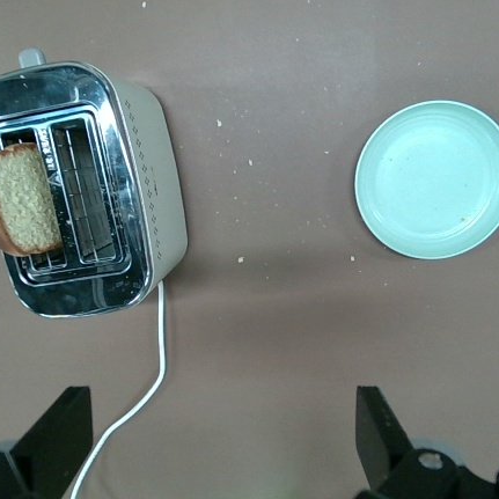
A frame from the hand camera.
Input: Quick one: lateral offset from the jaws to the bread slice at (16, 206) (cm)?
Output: left by 21.0 cm
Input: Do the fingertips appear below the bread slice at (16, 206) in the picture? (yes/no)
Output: yes
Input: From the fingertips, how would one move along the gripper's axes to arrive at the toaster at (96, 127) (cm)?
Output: left by 13.8 cm; up by 13.2 cm; forward by 27.0 cm
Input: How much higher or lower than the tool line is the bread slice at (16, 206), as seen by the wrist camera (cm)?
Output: up by 5.8 cm
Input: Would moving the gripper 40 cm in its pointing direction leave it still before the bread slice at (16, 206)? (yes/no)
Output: no
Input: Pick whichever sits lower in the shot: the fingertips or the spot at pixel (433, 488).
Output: the spot at pixel (433, 488)
